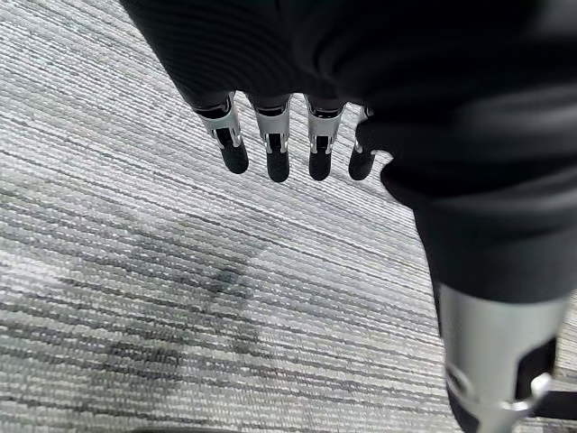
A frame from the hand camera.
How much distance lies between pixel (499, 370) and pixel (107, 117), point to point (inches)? 12.1 inches.
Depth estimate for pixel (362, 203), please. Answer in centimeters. 35.4 centimeters.
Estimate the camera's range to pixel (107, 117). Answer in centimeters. 24.6 centimeters.
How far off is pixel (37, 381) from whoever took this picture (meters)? 0.164 meters.
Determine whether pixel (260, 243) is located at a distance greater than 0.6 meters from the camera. No.
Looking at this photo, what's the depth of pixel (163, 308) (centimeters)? 20.9 centimeters.
